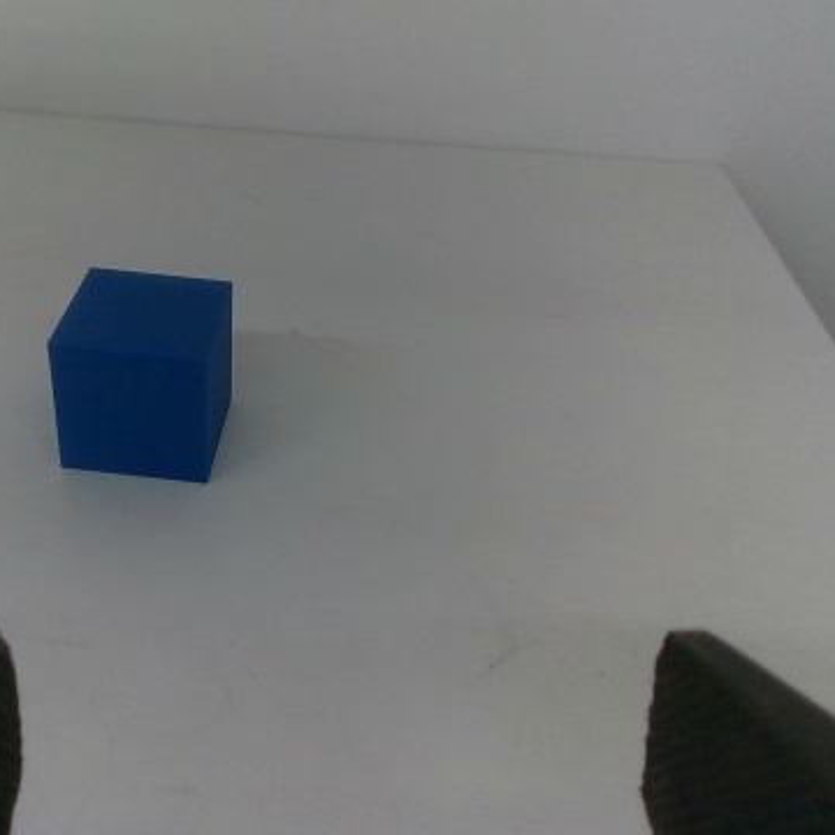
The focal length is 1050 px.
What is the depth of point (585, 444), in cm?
40.1
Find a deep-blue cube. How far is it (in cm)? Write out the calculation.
Position in the image: (142, 335)
Opposite edges: (130, 475), (149, 274)
Span in the image = sqrt((149 - 130)**2 + (475 - 274)**2) = 202 px
Real span ~ 7.2 cm
Depth = focal length * real span / span in the image = 1050 * 7.2 / 202 = 37.4 cm
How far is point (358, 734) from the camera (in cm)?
28.8
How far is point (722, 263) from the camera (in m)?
0.533
